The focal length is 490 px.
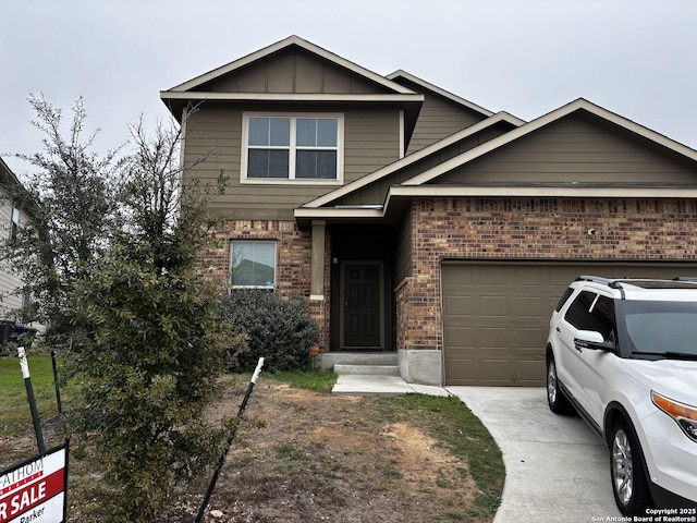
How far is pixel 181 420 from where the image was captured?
9.83 ft

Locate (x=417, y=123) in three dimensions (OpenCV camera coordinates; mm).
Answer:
(2065, -4114, 14555)

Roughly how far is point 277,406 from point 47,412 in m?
2.98

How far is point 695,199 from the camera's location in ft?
28.8

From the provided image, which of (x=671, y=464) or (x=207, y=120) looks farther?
(x=207, y=120)

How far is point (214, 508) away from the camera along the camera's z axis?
12.3 feet

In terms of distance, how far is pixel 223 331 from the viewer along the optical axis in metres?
3.25

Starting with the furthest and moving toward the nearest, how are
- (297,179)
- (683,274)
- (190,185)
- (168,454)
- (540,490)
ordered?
1. (297,179)
2. (683,274)
3. (540,490)
4. (190,185)
5. (168,454)

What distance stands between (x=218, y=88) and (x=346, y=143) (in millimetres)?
3455

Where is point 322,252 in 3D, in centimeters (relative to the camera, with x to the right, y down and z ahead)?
(-56, -20, 1058)

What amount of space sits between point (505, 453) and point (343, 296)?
7452 millimetres

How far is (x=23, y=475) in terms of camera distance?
2264 mm

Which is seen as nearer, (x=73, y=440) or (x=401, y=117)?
(x=73, y=440)

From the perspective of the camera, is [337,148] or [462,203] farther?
[337,148]

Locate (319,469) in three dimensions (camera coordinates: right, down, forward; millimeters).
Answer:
(-267, 1922, 4516)

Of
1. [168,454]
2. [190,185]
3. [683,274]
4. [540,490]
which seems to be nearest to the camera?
[168,454]

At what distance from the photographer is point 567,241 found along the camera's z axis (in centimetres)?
873

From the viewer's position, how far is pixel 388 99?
11758 millimetres

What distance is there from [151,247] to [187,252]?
22 cm

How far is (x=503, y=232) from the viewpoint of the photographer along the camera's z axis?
8750 mm

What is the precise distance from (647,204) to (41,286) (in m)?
9.63

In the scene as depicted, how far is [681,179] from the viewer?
30.9ft

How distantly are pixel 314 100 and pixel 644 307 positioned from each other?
29.8 ft
